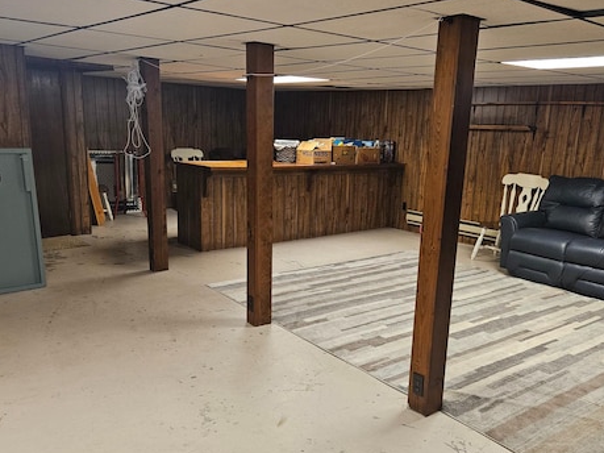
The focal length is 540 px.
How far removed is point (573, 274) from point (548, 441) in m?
2.70

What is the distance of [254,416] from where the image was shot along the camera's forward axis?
2.74 m

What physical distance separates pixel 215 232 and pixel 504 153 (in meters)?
3.58

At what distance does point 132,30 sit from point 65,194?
13.0 ft

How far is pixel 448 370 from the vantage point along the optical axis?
10.8 feet

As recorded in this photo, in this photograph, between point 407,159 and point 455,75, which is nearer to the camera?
point 455,75

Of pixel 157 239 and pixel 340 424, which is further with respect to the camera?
pixel 157 239

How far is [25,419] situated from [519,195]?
5.49m

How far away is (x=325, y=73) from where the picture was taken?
5455mm

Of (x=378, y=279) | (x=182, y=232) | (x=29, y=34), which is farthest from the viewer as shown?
(x=182, y=232)

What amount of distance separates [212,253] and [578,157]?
415 cm

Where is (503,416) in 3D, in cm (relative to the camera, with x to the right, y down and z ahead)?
(107, 101, 275)

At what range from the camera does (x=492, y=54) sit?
3606 millimetres

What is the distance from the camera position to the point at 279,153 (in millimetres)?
7167

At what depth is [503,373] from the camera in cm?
323

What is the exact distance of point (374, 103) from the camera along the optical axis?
802 cm

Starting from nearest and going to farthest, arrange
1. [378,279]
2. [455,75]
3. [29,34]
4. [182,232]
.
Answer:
[455,75]
[29,34]
[378,279]
[182,232]

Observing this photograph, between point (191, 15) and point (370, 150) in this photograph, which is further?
point (370, 150)

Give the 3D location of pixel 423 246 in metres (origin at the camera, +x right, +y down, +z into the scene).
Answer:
(0.62, 0.11, 2.71)

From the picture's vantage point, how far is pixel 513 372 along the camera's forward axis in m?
3.24

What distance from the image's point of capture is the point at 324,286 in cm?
496

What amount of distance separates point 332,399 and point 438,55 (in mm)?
1858

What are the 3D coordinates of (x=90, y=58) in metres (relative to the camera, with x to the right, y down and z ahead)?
(-1.89, -1.50, 5.08)
